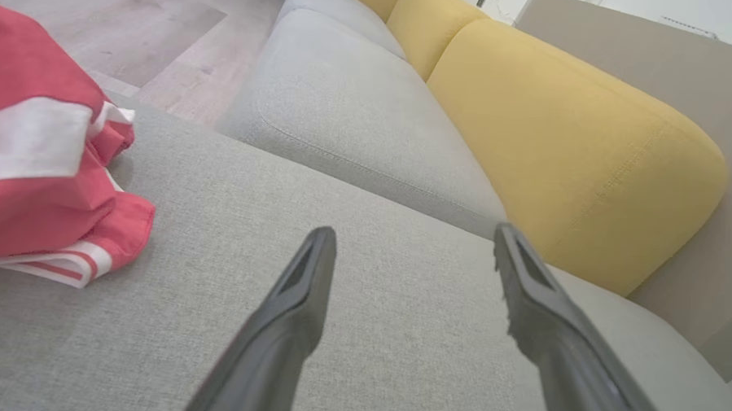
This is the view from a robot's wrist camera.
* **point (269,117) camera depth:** 25 inches
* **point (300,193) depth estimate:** 17 inches
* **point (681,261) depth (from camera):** 31 inches
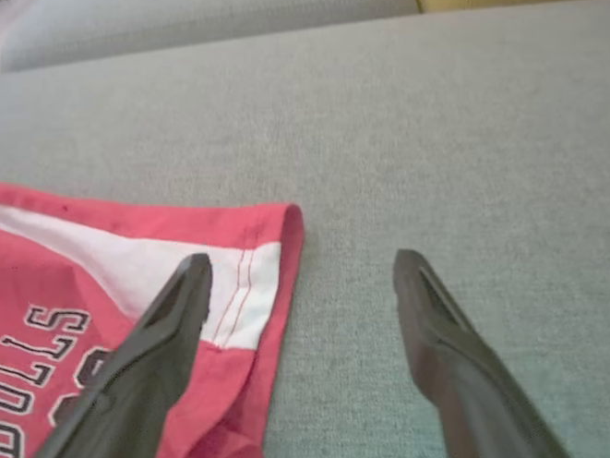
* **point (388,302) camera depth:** 7 inches
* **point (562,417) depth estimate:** 6 inches
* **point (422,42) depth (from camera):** 13 inches
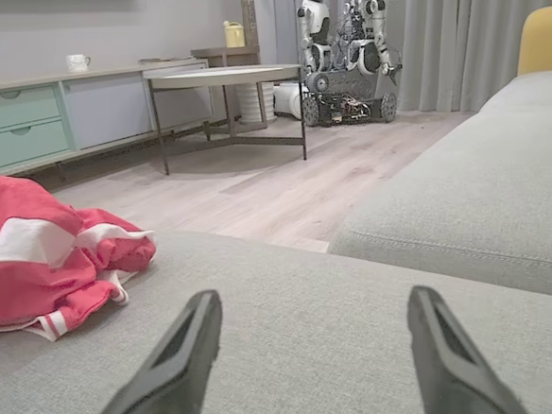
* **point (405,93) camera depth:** 152 inches
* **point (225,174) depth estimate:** 93 inches
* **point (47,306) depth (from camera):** 16 inches
